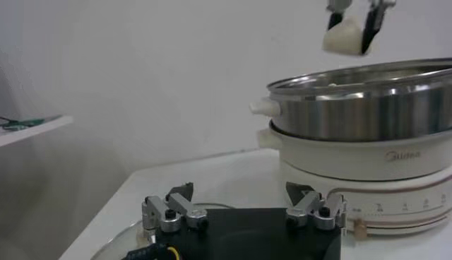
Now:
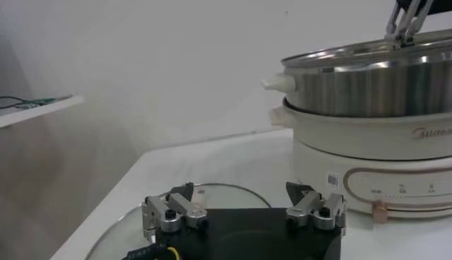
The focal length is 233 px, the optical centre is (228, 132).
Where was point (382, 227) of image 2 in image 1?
[364, 244]
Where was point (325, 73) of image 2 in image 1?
[308, 101]
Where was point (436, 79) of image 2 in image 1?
[402, 109]
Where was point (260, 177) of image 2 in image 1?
[248, 196]
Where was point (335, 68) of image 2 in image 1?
[317, 97]
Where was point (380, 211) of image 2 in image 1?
[360, 229]
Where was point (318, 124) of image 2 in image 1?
[302, 147]
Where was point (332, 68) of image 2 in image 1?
[314, 97]
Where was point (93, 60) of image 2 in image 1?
[83, 80]
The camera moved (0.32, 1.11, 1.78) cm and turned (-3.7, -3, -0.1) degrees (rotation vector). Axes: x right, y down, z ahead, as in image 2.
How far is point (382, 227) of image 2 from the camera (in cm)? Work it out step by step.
Match in image 1: (364, 244)
Lens distortion: small
Corrected for the turn = (364, 244) rotated by (3.7, 3, 0.1) degrees = (376, 229)
Shift in x = 376 - 382 = -6 px, too small to triangulate
Depth ≈ 30.5 cm
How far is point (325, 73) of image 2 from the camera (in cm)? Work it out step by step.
Match in image 1: (308, 101)
Lens distortion: small
Corrected for the turn = (308, 101) rotated by (3.7, 3, 0.1) degrees = (323, 85)
Shift in y = 85 - 73 = 12 px
Pixels from centre = 85 - 132 = -47 px
Depth = (focal length × move down - pixels from centre × move ahead) / shift = (233 × 1.11 - (-47) × 1.78) / 12 = (258.63 - (-83.66)) / 12 = 342.29 / 12 = 28.5 cm
